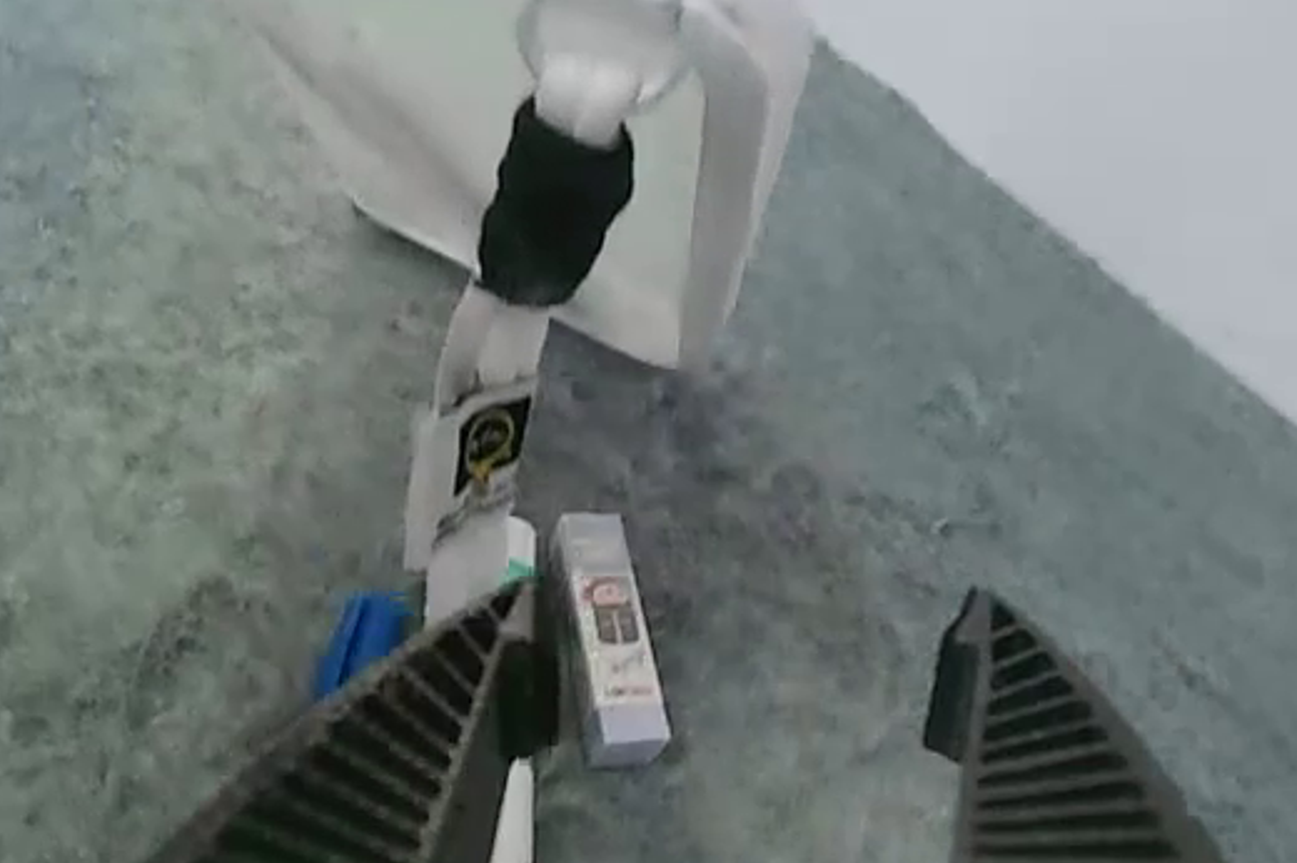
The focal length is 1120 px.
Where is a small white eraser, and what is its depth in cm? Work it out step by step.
Pixel: (624, 727)
Endpoints: (590, 515), (631, 764)
Size in pixels = sqrt((631 - 590)^2 + (764 - 515)^2) = 252 px
Actual size ≈ 5.9 cm
Distance = focal length * actual size / size in pixels = 1120 * 5.9 / 252 = 26.2 cm
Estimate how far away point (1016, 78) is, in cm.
45.8
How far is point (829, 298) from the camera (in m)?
0.393
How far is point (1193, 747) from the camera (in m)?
0.305
